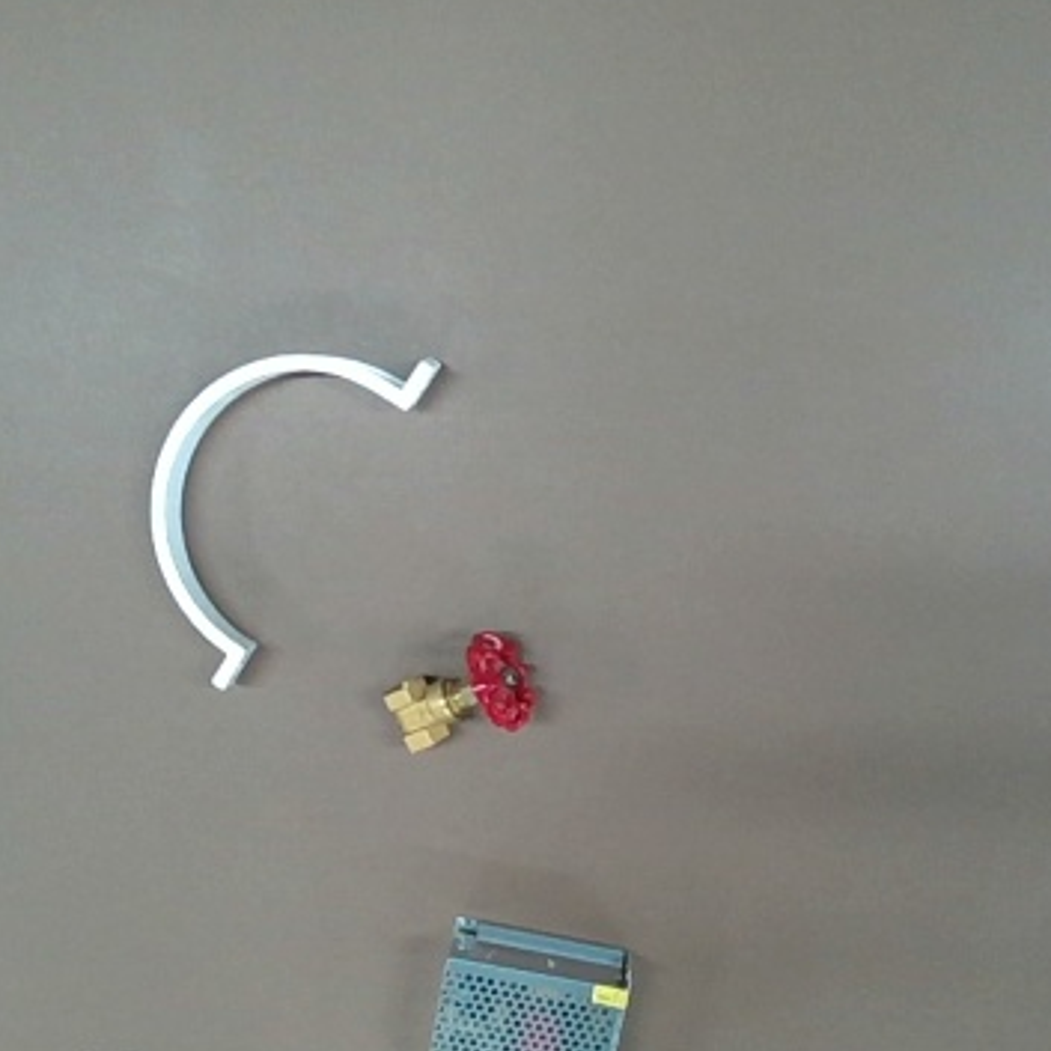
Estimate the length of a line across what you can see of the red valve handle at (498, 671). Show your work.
Actual size: about 5.1 cm
Edges: (484, 633), (519, 728)
Size in pixels = sqrt((519 - 484)^2 + (728 - 633)^2) = 101 px
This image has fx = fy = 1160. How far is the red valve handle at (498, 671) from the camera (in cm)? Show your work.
Depth = focal length * actual size / size in pixels = 1160 * 5.1 / 101 = 58.6 cm
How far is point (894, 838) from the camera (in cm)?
63.0
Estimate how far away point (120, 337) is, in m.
0.584
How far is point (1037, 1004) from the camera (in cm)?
64.8
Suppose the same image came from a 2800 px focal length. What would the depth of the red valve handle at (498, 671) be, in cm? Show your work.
Depth = focal length * actual size / size in pixels = 2800 * 5.1 / 101 = 141.4 cm
